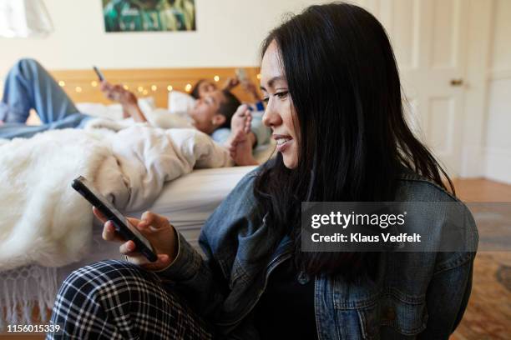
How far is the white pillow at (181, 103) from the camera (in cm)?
227.0
